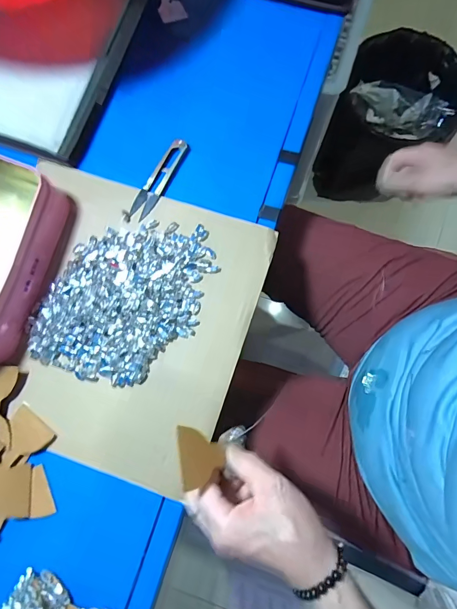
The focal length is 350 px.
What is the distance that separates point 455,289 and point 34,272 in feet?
1.574

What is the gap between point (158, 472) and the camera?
0.347m

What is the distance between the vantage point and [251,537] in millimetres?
246

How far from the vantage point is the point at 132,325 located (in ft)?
1.170

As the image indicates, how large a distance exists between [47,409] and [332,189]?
95.0 cm

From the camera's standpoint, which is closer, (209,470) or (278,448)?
(209,470)

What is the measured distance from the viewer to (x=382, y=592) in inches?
18.24

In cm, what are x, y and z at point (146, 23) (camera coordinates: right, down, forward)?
(-9.6, -32.9, 41.0)

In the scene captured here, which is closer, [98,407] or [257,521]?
[257,521]

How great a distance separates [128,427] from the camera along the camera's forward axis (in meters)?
0.354

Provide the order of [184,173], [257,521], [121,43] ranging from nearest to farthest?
[257,521]
[121,43]
[184,173]

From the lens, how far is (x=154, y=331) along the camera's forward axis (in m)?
0.359

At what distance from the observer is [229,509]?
262mm

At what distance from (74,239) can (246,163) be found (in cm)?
35.5

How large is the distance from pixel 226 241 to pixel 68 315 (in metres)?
0.181

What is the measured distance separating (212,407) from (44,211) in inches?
10.48

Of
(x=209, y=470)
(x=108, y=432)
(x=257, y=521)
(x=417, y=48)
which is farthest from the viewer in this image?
(x=417, y=48)

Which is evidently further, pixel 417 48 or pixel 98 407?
pixel 417 48

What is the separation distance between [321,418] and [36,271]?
0.363m

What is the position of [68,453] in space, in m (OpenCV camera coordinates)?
(-0.160, 0.150, 0.351)

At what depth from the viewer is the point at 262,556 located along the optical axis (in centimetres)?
24.4

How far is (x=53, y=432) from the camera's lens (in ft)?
1.161

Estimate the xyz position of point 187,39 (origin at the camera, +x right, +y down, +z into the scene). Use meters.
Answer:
(-0.052, -0.334, 0.442)
